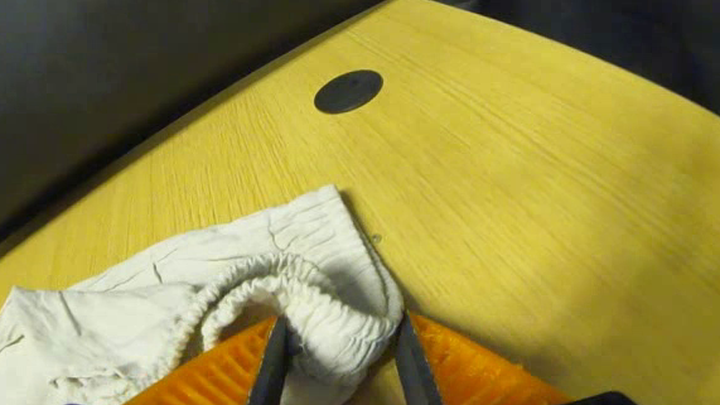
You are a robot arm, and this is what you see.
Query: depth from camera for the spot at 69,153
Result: I'd estimate 316 mm.
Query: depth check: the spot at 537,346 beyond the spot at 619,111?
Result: No
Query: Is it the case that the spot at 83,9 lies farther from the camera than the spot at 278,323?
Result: Yes
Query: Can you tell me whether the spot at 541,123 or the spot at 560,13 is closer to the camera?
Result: The spot at 541,123 is closer.
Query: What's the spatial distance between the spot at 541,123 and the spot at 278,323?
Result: The distance is about 205 mm.
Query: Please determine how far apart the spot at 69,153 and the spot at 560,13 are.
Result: The distance is about 607 mm.
